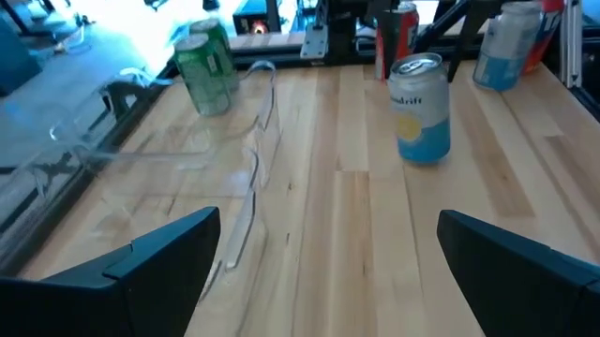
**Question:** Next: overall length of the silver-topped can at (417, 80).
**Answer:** Around 13.4 centimetres.

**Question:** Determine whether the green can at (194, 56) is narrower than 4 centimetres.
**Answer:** No.

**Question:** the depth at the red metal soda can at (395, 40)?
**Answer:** Around 47.8 centimetres.

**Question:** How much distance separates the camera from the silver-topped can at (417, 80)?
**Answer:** Around 32.2 centimetres.

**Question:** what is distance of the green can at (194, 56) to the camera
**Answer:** Around 45.4 centimetres.

